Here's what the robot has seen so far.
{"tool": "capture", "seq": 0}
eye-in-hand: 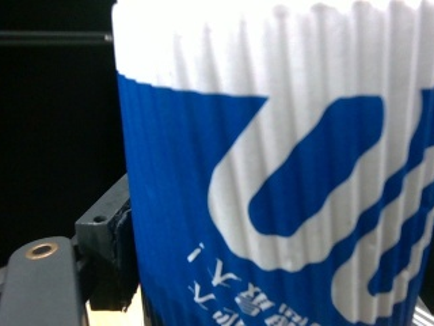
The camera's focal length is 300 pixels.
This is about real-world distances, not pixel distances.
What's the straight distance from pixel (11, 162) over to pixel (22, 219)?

Approximately 8.3 inches.

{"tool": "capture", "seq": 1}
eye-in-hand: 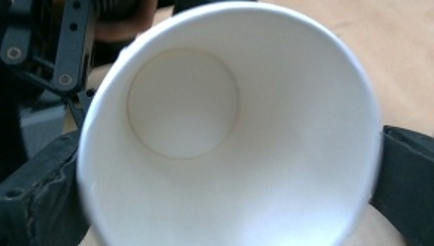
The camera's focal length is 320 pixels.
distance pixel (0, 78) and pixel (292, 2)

~13.7 inches

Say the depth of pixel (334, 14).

15.3 inches from the camera.

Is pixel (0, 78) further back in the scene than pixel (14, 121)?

no

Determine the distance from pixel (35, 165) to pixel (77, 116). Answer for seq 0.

I get 8.7 inches.

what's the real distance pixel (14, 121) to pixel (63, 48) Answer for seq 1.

About 13.9 inches, straight-line.

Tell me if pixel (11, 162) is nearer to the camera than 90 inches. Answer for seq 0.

yes

